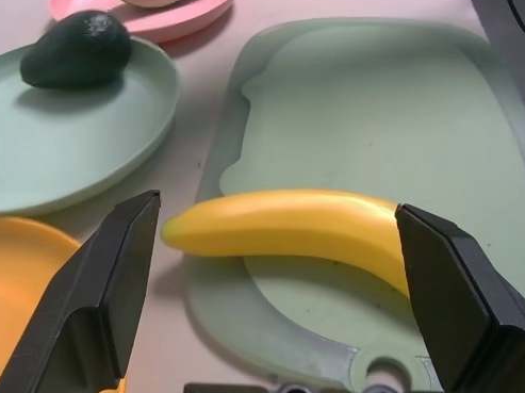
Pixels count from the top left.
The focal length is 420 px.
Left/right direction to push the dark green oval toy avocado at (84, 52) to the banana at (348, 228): right.
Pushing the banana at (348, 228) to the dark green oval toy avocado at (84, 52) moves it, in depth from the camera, farther
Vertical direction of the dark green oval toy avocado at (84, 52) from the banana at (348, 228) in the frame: up
